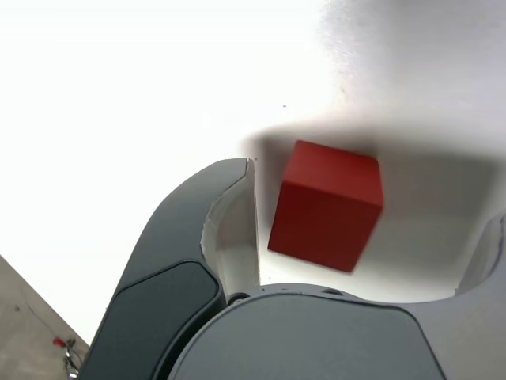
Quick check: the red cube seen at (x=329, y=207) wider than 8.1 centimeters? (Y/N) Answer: N
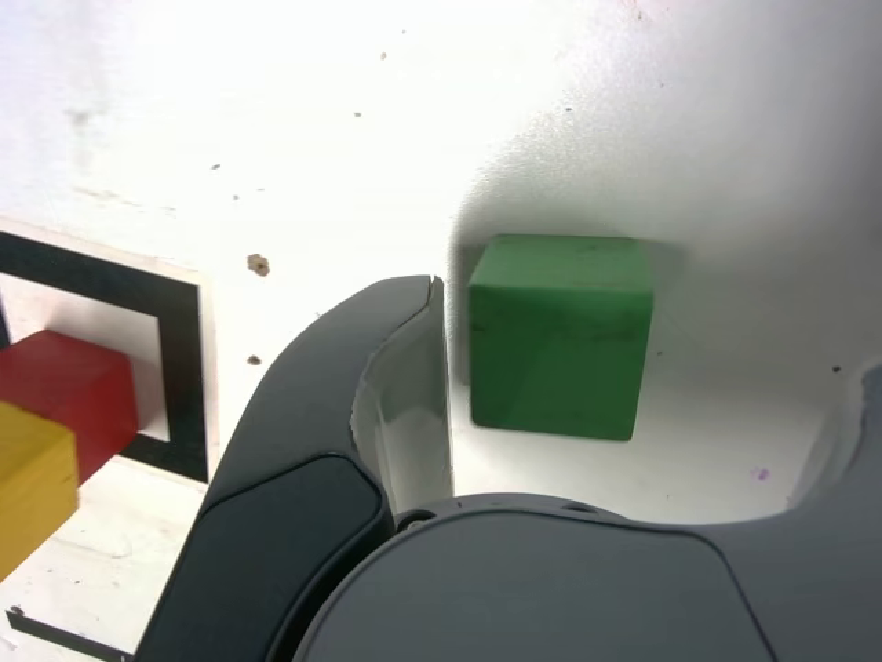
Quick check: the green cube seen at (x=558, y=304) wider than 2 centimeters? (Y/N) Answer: Y
